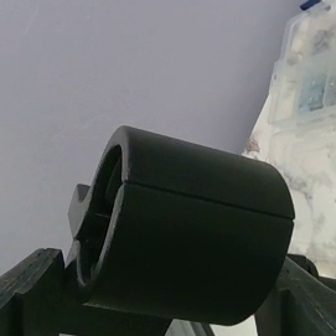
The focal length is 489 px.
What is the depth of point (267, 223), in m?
0.112
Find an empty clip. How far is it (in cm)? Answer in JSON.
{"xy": [190, 223], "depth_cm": 10.6}
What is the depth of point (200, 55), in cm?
65.2
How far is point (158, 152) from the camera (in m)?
0.110
